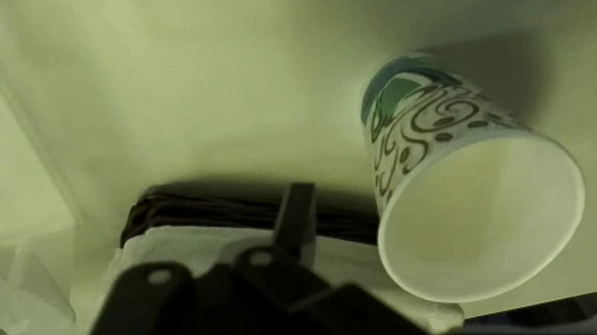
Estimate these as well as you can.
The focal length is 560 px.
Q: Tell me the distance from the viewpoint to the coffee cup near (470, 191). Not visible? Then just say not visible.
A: 24.7 cm
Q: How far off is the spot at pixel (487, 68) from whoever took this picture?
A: 31.0 cm
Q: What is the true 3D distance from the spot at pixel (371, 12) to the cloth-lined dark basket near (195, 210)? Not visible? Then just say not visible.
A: 14.4 cm
